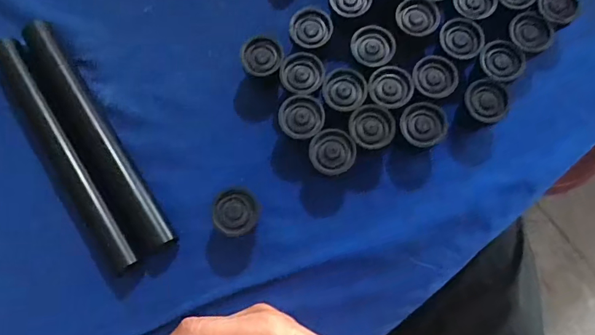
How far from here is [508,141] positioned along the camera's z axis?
0.366 metres

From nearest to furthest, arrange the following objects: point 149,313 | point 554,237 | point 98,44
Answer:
point 149,313 → point 98,44 → point 554,237

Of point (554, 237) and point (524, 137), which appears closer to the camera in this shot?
point (524, 137)

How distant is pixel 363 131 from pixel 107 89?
0.217 metres

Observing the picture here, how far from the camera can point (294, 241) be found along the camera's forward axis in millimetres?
351

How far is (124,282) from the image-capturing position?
34.5 centimetres

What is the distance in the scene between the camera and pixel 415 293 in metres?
0.339

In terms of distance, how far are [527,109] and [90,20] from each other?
14.98 inches

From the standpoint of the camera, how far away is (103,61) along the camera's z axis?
1.248 ft

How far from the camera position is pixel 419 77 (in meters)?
0.347

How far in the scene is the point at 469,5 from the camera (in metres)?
0.359

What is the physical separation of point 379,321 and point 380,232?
0.067m

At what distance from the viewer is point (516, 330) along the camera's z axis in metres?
0.415

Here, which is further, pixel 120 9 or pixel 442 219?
pixel 120 9

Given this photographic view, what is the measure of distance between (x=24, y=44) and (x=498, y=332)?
490mm

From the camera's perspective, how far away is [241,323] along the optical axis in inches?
10.39

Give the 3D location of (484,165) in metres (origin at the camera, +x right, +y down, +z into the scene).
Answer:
(0.154, -0.002, 0.365)

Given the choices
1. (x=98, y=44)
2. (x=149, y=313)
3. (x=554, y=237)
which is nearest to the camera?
(x=149, y=313)

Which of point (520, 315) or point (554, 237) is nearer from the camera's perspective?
point (520, 315)

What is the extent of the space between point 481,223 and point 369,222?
0.089 metres

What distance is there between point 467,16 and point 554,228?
0.806m

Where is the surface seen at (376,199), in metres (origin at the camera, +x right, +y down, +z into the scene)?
(0.063, 0.025, 0.356)

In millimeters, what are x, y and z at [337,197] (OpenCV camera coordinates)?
(32, 24, 355)
